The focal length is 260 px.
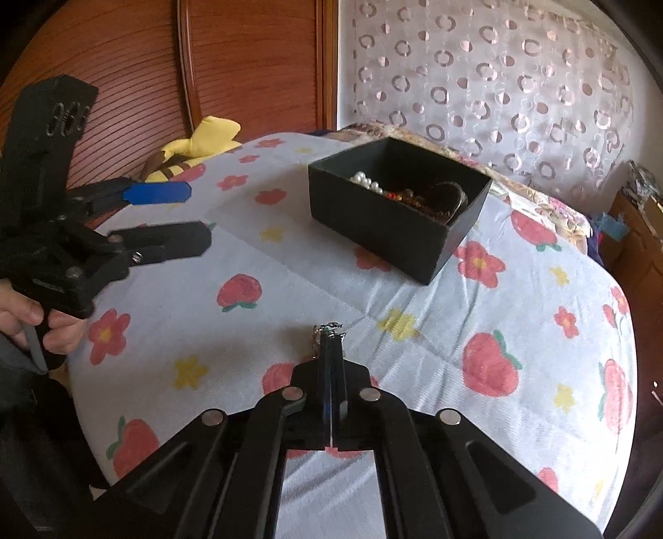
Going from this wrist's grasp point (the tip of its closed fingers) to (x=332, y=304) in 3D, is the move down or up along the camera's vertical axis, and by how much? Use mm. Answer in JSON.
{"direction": "up", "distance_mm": 20}

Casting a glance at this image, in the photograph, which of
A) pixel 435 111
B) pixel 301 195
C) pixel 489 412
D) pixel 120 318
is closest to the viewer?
pixel 489 412

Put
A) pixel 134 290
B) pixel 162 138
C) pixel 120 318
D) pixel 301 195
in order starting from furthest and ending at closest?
pixel 162 138 → pixel 301 195 → pixel 134 290 → pixel 120 318

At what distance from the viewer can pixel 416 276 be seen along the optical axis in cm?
18.1

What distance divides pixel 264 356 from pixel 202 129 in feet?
2.123

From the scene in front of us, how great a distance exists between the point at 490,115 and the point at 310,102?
127.3 centimetres

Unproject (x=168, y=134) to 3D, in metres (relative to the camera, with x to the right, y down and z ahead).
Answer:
(-0.537, -0.478, 0.614)

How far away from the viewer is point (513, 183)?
902mm

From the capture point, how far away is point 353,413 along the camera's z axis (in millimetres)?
75

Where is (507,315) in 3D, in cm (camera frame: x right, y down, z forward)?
(13.6, 2.7, 16.1)

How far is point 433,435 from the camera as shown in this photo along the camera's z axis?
0.063m

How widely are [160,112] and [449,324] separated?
92.4cm

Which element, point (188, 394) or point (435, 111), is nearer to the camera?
point (188, 394)

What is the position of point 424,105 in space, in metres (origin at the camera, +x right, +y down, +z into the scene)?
(0.712, -1.313, 1.504)

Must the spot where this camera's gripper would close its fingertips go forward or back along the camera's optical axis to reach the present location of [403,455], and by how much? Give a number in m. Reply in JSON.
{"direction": "back", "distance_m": 0.078}

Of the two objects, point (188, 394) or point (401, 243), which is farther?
point (401, 243)

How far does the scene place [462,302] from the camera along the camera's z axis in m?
0.170

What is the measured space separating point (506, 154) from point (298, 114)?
1.482 m

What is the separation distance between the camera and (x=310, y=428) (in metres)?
0.070

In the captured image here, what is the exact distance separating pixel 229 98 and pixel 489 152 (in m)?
1.735

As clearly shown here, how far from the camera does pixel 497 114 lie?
3.974 ft

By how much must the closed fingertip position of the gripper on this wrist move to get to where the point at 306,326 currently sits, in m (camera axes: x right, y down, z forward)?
(-0.017, -0.007, 0.030)

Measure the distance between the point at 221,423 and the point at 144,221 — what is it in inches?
11.61

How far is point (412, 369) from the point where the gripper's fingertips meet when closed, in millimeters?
51

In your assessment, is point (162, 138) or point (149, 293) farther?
point (162, 138)

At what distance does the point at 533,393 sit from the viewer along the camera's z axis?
118 mm

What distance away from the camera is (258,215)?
0.792 ft
